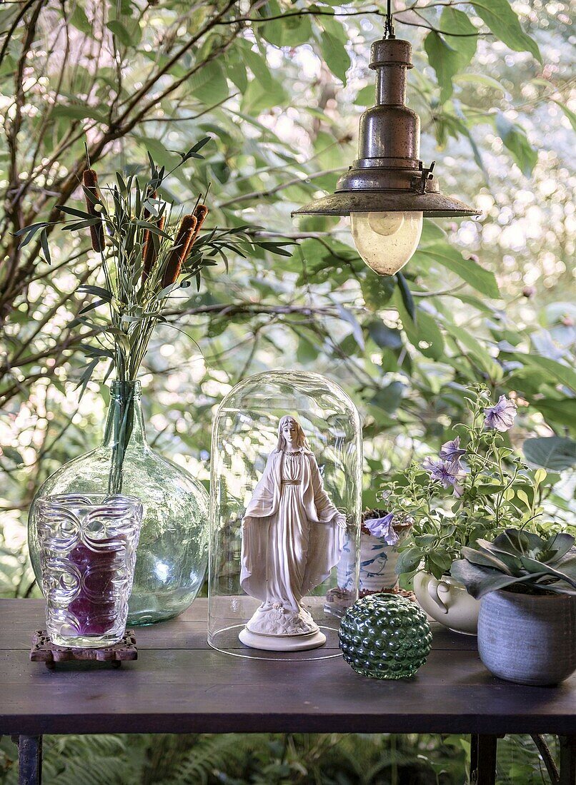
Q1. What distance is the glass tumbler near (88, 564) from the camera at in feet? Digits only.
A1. 4.3

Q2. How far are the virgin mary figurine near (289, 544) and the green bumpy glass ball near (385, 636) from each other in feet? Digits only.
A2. 0.5

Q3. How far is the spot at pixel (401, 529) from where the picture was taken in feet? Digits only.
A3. 4.8

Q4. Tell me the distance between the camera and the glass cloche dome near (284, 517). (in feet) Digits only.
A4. 4.6

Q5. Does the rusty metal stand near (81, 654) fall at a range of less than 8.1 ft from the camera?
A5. yes

